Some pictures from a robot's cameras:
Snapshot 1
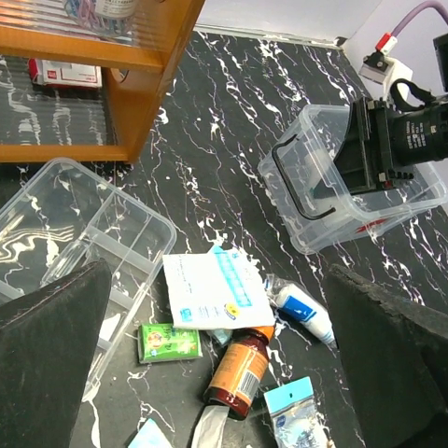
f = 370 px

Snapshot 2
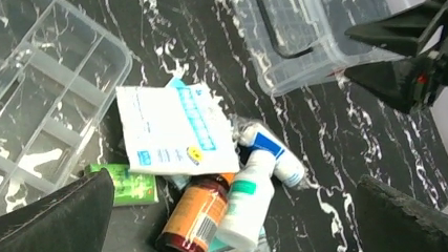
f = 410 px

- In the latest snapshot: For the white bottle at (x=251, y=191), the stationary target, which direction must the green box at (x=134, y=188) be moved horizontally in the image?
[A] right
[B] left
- [A] right
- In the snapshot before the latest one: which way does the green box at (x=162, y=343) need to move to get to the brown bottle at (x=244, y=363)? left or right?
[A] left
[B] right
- [B] right
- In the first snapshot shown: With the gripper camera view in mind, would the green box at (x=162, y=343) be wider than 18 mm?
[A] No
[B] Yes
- [B] Yes
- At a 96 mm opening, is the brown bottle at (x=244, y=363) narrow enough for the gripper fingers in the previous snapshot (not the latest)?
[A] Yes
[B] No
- [A] Yes
